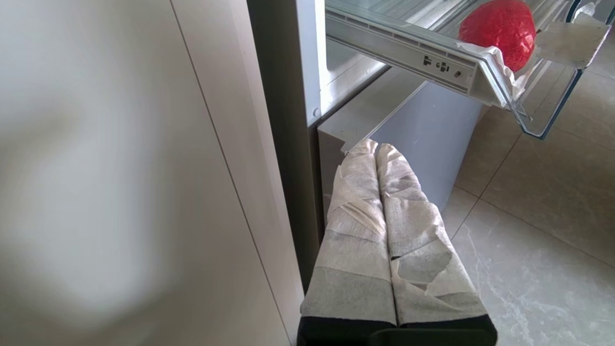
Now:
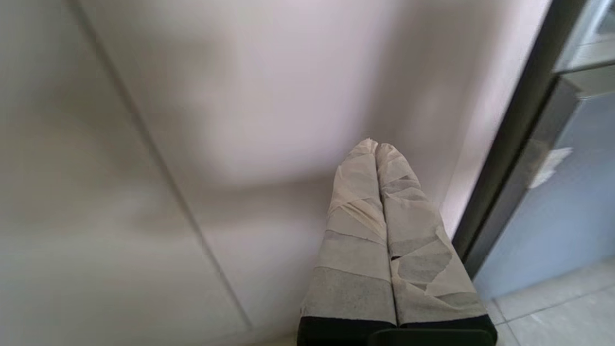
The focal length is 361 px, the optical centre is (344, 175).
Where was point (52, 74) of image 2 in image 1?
out of view
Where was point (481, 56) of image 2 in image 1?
hidden
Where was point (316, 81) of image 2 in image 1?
hidden
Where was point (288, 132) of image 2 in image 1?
hidden
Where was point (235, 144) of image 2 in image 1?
hidden
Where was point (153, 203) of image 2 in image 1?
hidden
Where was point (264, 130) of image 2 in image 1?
hidden
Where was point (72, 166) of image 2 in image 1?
out of view
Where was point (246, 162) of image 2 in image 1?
hidden
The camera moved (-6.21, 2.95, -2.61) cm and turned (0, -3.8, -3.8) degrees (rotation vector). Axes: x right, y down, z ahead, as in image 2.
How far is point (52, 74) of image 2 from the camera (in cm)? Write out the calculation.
Same point in image 1: out of view, so can't triangulate
Depth by eye ~ 32.2 cm
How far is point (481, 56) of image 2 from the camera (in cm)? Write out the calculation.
Same point in image 1: hidden, so can't triangulate
Depth by eye ~ 48.5 cm
